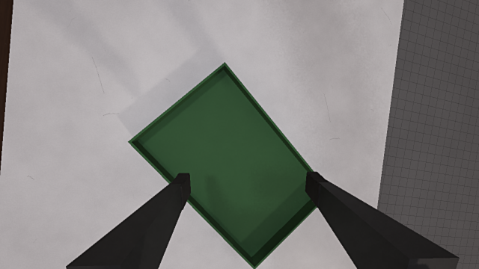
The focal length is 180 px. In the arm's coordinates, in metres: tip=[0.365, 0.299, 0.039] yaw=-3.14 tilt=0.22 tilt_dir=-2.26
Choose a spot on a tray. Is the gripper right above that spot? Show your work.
Tray: at (231, 164)
Going straight down, the gripper lands at: (236, 165)
Error right in the image: about -0.005 m
Error up in the image: about 0.001 m
Image right, in the arm's axes = (cos(yaw), sin(yaw)) = (cos(-3.14), sin(-3.14)) = (-1.000, -0.002)
Image up, in the arm's axes = (-sin(yaw), cos(yaw)) = (0.002, -1.000)
Move = error right * image right + error up * image up = -0.005 * (-1.000, -0.002) + 0.001 * (0.002, -1.000) = (0.005, -0.001) m
Goal = tip + move = (0.365, 0.299) + (0.005, -0.001) = (0.370, 0.298) m
Length of the move = sqrt(0.005^2 + (-0.001)^2) = 0.005 m
Lined up (within 0.02 m)? 0.005 < 0.02, so yes
